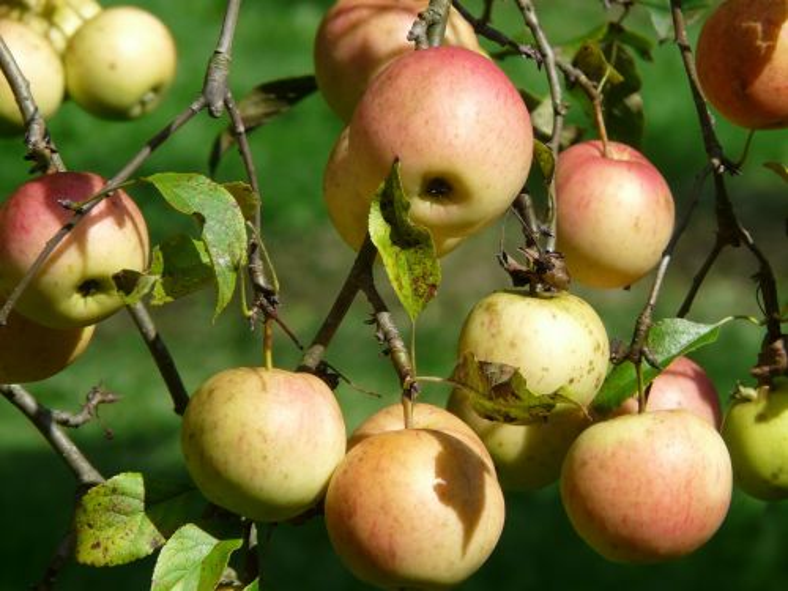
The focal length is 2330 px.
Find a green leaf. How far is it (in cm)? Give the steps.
Pixel: (404, 246)
Edges: (383, 182), (423, 308)
Size in pixels = √((423 - 383)² + (308 - 182)²) = 132 px
Actual size ≈ 4.6 cm
Distance from the camera = focal length · actual size / size in pixels = 2330 · 4.6 / 132 = 81.2 cm
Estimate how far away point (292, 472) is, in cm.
80.4
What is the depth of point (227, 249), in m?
0.798
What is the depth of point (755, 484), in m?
0.921
